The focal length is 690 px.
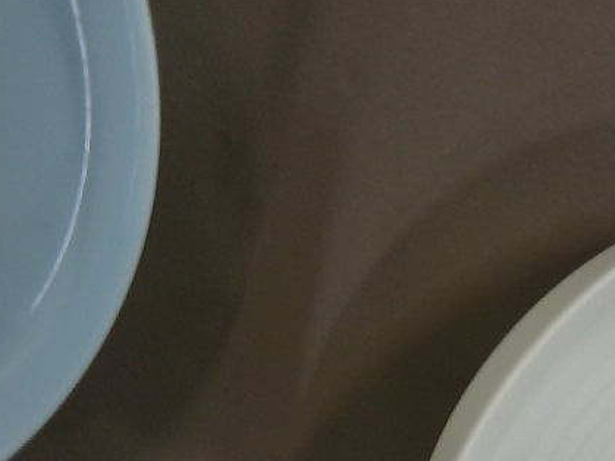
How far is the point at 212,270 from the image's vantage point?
15.1 centimetres

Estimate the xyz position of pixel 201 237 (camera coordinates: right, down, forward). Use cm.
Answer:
(-2.2, 0.2, 14.9)

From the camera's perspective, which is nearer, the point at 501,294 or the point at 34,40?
the point at 34,40

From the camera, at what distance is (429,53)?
14.9cm

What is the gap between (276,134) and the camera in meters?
0.147

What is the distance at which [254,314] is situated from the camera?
155mm

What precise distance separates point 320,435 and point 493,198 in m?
0.070

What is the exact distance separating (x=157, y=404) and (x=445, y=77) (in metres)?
0.096

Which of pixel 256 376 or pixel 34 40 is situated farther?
pixel 256 376

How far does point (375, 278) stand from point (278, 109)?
4.3 cm

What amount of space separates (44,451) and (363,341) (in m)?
0.075

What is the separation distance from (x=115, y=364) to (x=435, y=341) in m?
0.074

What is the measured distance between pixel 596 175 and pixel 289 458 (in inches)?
3.96

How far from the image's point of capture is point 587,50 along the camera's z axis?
0.155 m

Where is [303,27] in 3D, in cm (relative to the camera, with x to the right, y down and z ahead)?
(-0.1, -4.1, 14.4)

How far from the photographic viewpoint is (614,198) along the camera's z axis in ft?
0.539

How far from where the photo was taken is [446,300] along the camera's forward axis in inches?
6.40

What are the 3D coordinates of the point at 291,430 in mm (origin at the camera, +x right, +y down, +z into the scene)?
(-4, 48, 163)

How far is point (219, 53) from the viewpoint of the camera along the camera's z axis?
0.142 metres

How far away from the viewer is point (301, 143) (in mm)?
149
